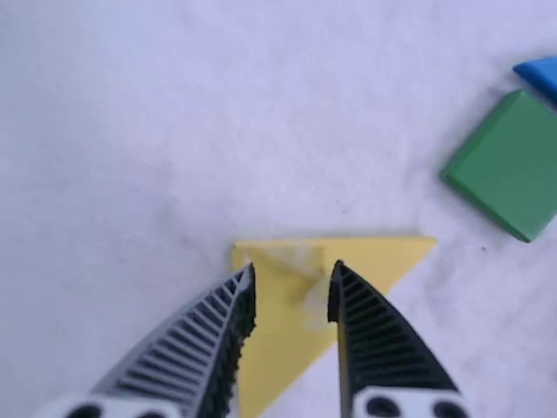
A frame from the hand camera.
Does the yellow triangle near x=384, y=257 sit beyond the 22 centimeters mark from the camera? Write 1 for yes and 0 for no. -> 0
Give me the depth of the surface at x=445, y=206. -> I'd estimate 13.3 centimeters.
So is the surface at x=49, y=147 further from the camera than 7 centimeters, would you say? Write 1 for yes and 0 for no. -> 1
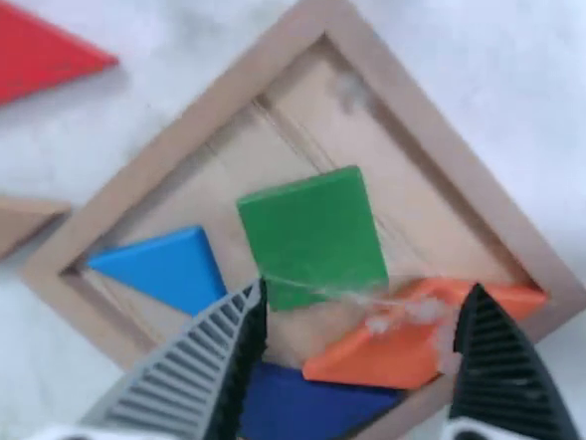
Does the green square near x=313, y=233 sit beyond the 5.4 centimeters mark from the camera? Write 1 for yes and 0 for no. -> 1
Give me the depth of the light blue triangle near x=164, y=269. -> I'd estimate 13.7 centimeters.
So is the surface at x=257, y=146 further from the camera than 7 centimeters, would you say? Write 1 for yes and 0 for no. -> 1
